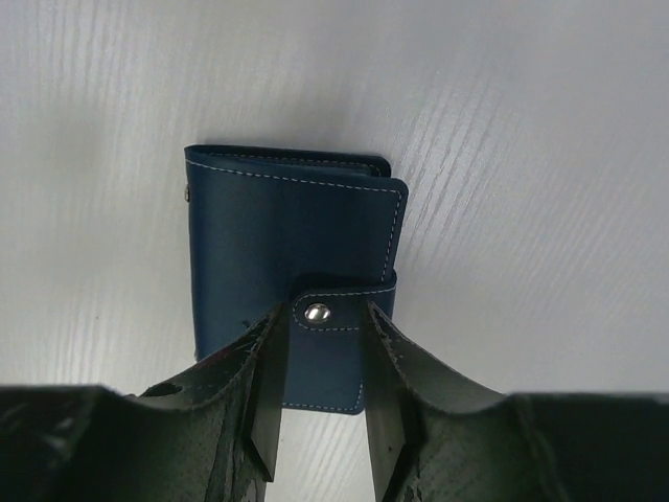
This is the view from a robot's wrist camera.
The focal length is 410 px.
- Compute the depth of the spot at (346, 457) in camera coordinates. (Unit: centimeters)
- 21.9 centimeters from the camera.
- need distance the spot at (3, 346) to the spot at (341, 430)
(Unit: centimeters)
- They're about 16.7 centimeters apart.
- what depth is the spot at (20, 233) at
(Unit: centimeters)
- 16.5 centimeters.
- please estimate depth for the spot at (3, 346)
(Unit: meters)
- That's 0.190 meters.
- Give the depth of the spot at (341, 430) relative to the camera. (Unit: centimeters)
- Somewhere near 21.0 centimeters.
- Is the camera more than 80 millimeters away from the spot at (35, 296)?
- Yes.
